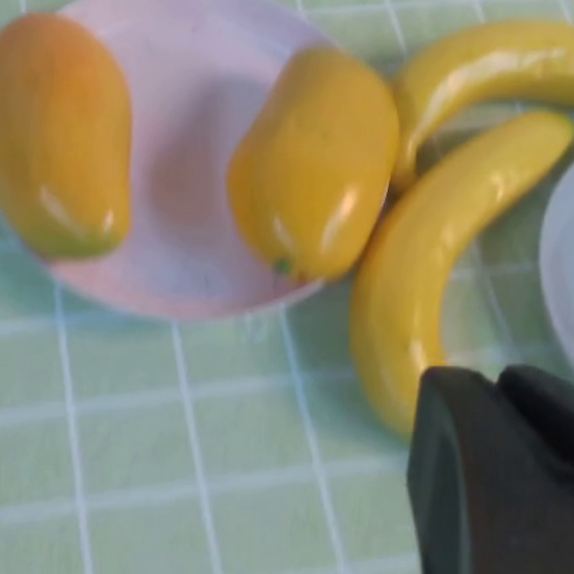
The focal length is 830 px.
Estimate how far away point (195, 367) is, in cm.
35.2
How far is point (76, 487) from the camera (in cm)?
32.8
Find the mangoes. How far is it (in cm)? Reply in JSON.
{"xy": [55, 128], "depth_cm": 32.8}
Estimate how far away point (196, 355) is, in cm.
35.4
